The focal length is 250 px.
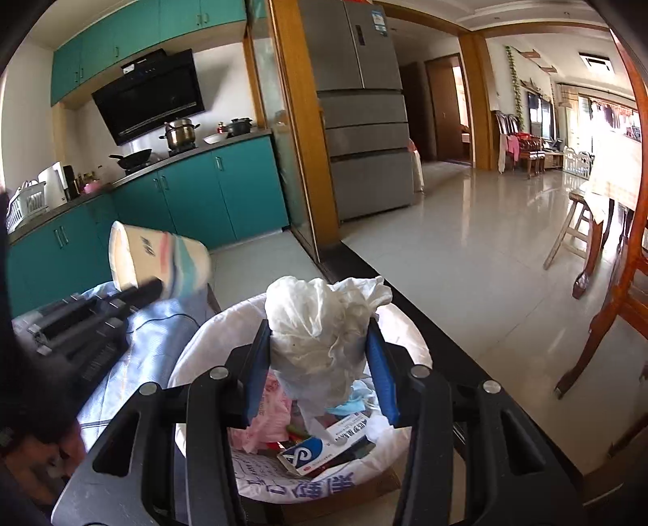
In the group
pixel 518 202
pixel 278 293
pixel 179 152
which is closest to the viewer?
pixel 278 293

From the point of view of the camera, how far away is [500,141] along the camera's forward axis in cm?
274.1

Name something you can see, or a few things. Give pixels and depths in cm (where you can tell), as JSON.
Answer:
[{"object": "cup", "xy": [162, 255]}, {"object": "small blue-and-white box", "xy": [324, 445], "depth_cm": 25.9}, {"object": "fridge", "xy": [365, 121], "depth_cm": 159.7}, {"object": "bin", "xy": [405, 439]}, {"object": "crumpled white tissue wad", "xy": [320, 328], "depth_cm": 10.5}]

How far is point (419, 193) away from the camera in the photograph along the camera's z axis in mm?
2352

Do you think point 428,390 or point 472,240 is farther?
point 472,240

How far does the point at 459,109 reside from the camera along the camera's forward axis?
12.042ft

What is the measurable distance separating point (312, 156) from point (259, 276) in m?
0.74

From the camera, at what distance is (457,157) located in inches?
163.05

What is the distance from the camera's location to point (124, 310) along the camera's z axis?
0.13m

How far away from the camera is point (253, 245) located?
181.9cm

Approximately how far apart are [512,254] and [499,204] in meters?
1.02

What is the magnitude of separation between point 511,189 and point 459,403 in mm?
3152

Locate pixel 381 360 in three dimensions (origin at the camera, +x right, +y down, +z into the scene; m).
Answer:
(0.022, 0.036, 0.085)

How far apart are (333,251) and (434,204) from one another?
117.1 centimetres

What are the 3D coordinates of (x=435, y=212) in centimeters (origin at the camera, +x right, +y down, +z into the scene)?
(94.5, -41.6, 187.6)

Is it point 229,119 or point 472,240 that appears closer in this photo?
point 472,240

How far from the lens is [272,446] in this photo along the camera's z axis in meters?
0.27

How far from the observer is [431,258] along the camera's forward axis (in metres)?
1.29
